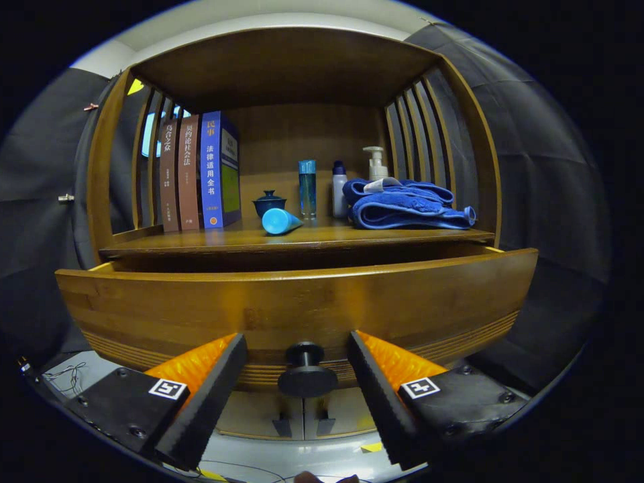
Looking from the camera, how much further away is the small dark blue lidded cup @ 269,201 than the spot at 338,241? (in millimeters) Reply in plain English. Just about 209 mm.
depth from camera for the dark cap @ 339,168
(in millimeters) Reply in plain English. Depth: 450 mm.
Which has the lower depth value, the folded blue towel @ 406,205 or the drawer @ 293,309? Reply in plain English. The drawer is closer to the camera.
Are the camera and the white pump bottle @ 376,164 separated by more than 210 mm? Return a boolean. True
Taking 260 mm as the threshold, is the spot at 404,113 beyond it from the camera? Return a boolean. True
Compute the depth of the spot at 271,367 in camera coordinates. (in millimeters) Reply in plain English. About 134 mm.
